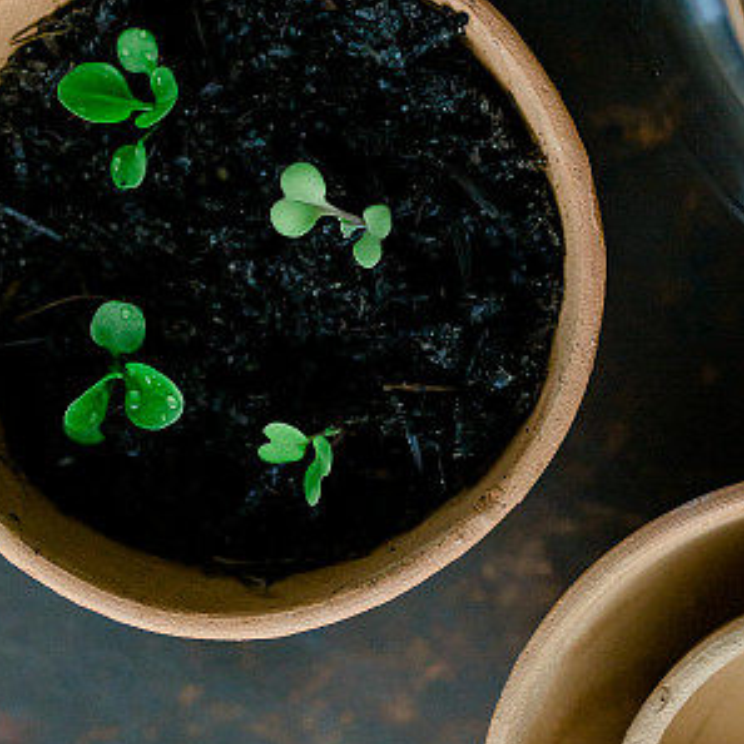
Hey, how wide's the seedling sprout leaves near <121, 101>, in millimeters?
19 mm.
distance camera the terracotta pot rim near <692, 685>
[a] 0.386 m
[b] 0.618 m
a
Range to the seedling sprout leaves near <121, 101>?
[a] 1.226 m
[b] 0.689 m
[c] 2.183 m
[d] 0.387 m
d
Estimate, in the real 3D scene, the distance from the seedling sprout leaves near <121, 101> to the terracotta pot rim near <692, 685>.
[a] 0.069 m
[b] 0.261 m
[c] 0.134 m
c
